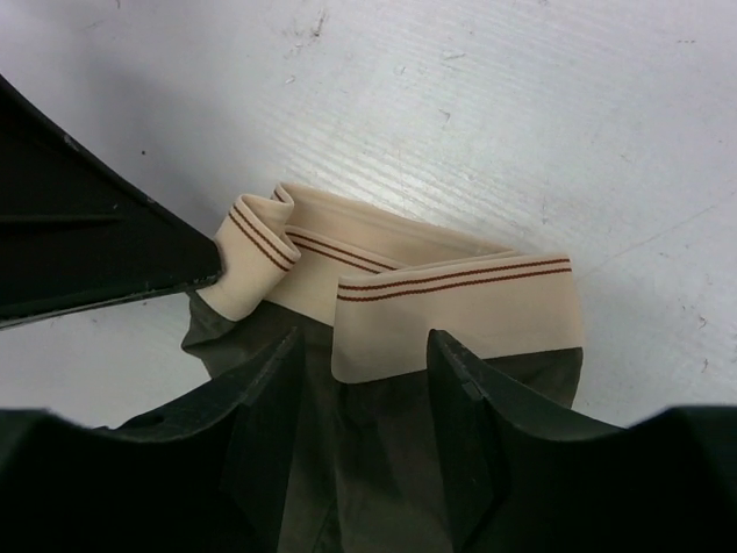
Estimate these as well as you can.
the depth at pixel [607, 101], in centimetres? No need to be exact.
17 cm
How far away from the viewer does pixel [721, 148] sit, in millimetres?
169 mm
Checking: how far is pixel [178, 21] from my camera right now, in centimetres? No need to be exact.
20 cm
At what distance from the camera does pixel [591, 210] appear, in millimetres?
176 mm
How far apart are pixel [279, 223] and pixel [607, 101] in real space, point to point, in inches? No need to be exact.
5 in
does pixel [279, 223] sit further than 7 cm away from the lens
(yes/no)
Yes
